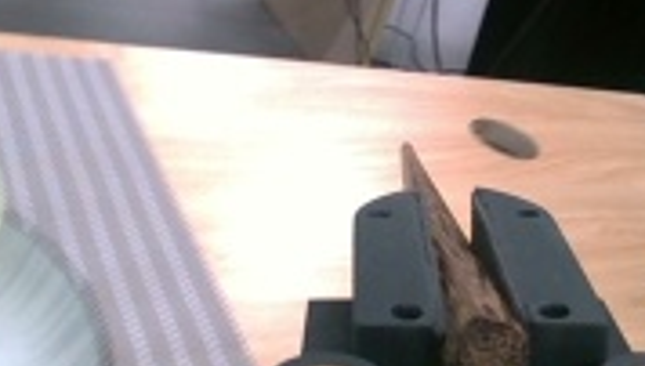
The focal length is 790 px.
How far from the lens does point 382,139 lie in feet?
1.520

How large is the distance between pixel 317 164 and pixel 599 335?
1.130ft

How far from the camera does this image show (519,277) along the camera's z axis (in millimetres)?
83

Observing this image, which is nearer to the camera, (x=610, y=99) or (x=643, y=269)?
(x=643, y=269)

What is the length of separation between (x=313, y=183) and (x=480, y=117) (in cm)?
17.9

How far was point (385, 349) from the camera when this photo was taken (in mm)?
76

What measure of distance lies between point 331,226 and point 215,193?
56mm

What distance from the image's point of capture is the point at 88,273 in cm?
29.8

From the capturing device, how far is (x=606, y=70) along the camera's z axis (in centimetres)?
168.4

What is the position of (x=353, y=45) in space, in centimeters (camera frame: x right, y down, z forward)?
(7.5, -32.3, 186.8)

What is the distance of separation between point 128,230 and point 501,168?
246mm

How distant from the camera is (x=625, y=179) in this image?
0.524 metres

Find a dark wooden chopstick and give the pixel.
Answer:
(458, 284)

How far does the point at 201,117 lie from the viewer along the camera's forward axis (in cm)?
42.1

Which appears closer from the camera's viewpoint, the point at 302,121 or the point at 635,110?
the point at 302,121

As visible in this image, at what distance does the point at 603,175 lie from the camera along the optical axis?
51.7cm

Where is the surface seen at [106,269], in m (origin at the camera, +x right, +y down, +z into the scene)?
(-0.081, 0.033, 0.303)

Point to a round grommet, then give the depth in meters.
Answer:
(505,139), 0.516 meters
